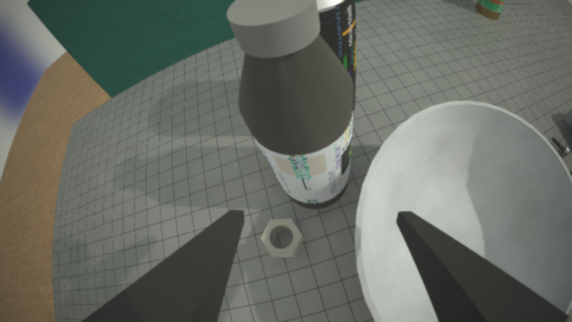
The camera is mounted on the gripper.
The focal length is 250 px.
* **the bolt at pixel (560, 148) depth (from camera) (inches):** 5.7
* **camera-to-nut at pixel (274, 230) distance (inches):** 7.0
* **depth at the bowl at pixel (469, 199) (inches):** 6.2
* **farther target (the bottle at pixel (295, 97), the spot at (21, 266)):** spot at (21, 266)
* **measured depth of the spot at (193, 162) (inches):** 9.0
